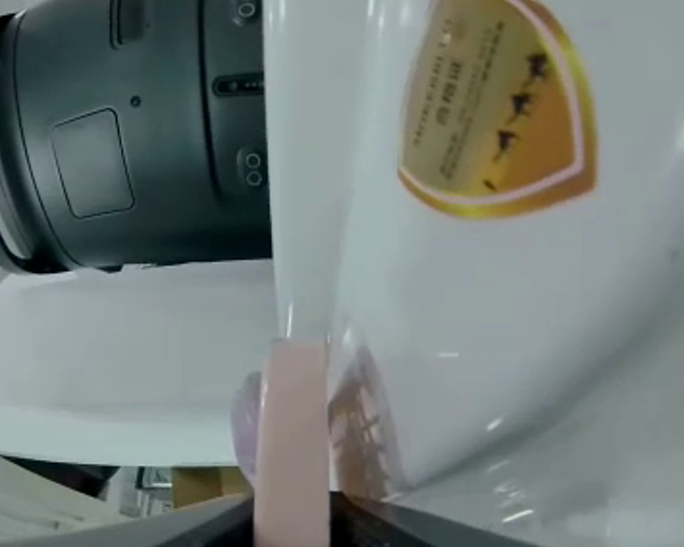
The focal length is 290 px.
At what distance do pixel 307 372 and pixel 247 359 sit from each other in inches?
9.19

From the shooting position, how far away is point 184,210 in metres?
0.426

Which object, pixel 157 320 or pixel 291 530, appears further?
pixel 157 320

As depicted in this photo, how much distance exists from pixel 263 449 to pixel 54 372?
378 millimetres

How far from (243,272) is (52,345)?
0.977 feet

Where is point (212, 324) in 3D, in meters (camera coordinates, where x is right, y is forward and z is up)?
(-0.161, 0.338, -0.059)

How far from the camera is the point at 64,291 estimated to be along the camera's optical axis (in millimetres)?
364

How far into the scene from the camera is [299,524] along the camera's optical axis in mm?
65

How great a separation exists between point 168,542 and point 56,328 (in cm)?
45.2

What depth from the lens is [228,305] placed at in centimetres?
36.7

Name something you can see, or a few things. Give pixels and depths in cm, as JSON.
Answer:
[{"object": "pink strip", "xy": [293, 442], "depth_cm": 8.2}]

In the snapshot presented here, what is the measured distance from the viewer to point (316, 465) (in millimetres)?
78

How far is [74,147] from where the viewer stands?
340 mm

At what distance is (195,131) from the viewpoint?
380 millimetres

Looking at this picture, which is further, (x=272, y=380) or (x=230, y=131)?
(x=230, y=131)

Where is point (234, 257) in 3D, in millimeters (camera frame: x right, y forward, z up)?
(-183, 488, 33)

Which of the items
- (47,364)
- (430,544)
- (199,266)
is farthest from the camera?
(199,266)

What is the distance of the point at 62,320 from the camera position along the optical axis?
0.316m
